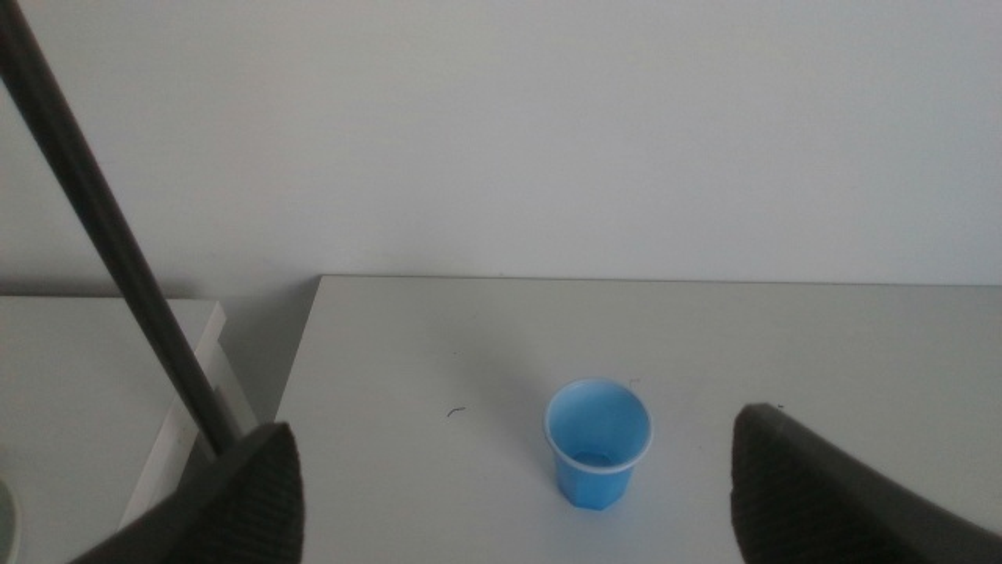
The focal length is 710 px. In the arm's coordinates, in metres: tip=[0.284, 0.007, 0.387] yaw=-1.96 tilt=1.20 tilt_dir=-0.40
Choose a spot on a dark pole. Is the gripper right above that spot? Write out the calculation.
Dark pole: at (28, 79)
Spot straight below the gripper: below the picture
Error right in the picture ≈ -0.194 m
Error up in the picture ≈ 0.206 m
Picture right, in the arm's axes = (cos(yaw), sin(yaw)) = (cos(-1.96), sin(-1.96)) = (-0.379, -0.925)
Picture up, in the arm's axes = (-sin(yaw), cos(yaw)) = (0.925, -0.379)
Move = error right * picture right + error up * picture up = -0.194 * (-0.379, -0.925) + 0.206 * (0.925, -0.379) = (0.264, 0.101) m
Target = tip + move = (0.284, 0.007) + (0.264, 0.101) = (0.548, 0.108) m
Distance to move = sqrt(0.264^2 + 0.101^2) = 0.283 m
Lined up (within 0.02 m)? 0.283 >= 0.02, so no
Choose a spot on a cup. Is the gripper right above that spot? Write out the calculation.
Cup: at (597, 422)
Spot straight below the gripper: below the picture
Error right in the picture ≈ 0.059 m
Error up in the picture ≈ 0.230 m
Picture right, in the arm's axes = (cos(yaw), sin(yaw)) = (cos(-1.96), sin(-1.96)) = (-0.379, -0.925)
Picture up, in the arm's axes = (-sin(yaw), cos(yaw)) = (0.925, -0.379)
Move = error right * picture right + error up * picture up = 0.059 * (-0.379, -0.925) + 0.230 * (0.925, -0.379) = (0.190, -0.142) m
Target = tip + move = (0.284, 0.007) + (0.190, -0.142) = (0.474, -0.135) m
Distance to move = sqrt(0.190^2 + (-0.142)^2) = 0.237 m
Lined up (within 0.02 m)? 0.237 >= 0.02, so no
